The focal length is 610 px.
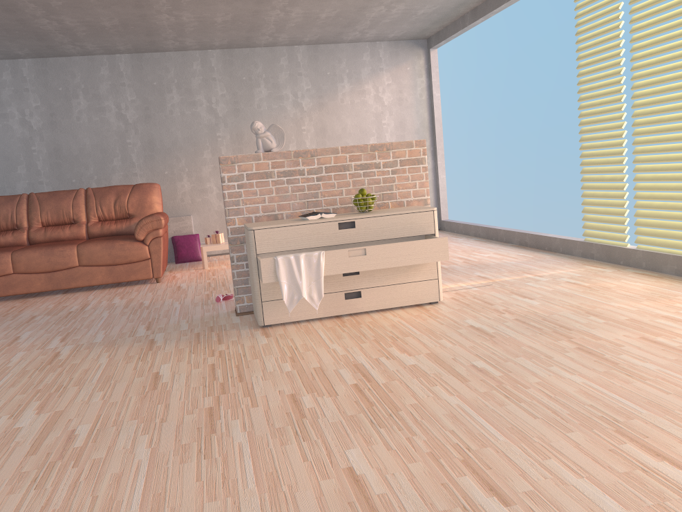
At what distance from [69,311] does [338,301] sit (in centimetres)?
238

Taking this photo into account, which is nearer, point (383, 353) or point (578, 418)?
point (578, 418)

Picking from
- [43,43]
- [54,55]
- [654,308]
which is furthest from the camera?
[54,55]

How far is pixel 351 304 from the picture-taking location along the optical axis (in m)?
3.78

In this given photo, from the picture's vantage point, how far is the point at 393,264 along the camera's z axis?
3587 mm

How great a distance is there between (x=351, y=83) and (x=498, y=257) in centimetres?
338

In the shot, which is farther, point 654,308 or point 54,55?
point 54,55

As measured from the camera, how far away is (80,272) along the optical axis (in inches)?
222

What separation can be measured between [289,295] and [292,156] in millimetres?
1058

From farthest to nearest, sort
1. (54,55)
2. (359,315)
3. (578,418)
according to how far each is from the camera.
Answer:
(54,55) → (359,315) → (578,418)

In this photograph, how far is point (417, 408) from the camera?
2.26m

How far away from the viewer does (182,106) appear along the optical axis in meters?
7.34

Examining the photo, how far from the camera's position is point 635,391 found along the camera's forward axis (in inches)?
87.9

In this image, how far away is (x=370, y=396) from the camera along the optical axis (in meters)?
2.43

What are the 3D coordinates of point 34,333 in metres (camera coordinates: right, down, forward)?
(-2.07, 0.52, 4.13)

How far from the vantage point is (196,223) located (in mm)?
7525

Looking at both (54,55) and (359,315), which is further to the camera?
(54,55)

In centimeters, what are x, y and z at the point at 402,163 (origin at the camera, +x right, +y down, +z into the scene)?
(42, -63, 422)

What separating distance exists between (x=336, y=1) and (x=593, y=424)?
190 inches

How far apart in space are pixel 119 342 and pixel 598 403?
2.69m

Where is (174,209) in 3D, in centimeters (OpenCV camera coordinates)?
(-203, -56, 745)

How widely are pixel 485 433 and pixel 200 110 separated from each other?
20.5 ft

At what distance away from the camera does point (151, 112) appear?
286 inches
